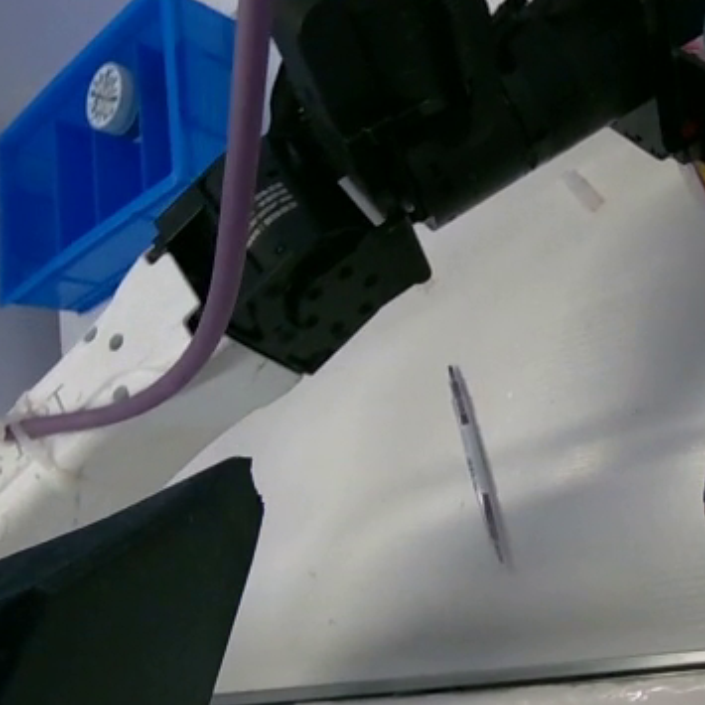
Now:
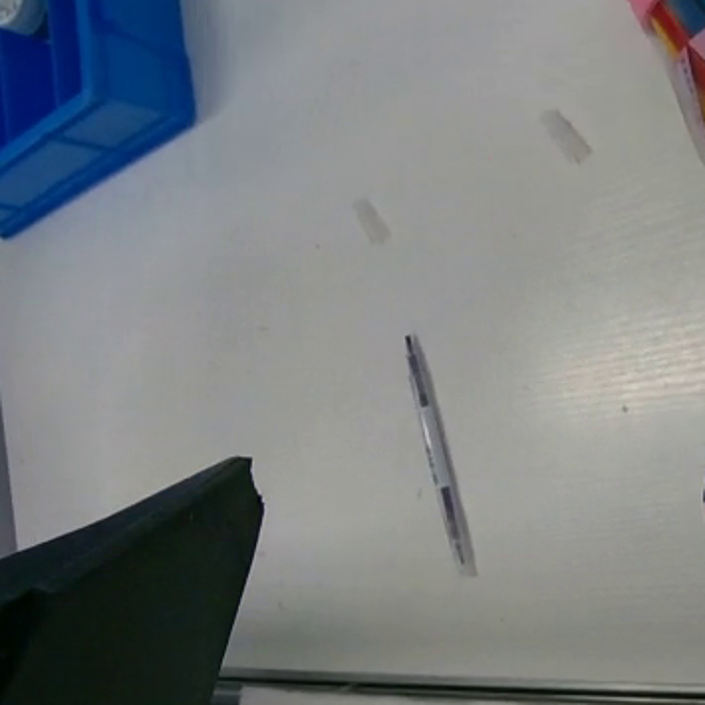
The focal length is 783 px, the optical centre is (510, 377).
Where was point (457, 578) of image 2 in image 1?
[498, 577]
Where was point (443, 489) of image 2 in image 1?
[483, 495]
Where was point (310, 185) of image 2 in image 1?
hidden
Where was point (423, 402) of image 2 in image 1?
[464, 421]
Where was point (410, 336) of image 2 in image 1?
[452, 366]
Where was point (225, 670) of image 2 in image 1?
[277, 689]
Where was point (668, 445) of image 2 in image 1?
[677, 438]
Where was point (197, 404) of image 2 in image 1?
[257, 444]
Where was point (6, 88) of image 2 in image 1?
[98, 179]
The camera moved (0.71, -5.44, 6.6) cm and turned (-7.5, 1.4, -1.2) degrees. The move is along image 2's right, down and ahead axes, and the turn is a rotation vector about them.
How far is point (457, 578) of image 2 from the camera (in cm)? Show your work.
In image 1: (498, 577)
Lens distortion: small
With the camera's turn undone = (498, 577) rotated by (7.5, -1.4, 1.2) degrees = (476, 470)
Disparity in y = 470 - 578 = -108 px
Pixels from centre = 470 - 377 = 93 px
Depth = (focal length * move down - pixels from centre * move ahead) / disparity = (783 * (-5.44) - 93 * 6.6) / (-108) = (-4259.52 - 613.8) / (-108) = -4873.32 / (-108) = 45.1 cm
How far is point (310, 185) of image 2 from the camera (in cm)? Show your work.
In image 1: hidden, so can't triangulate
Depth by eye ≈ 51.7 cm
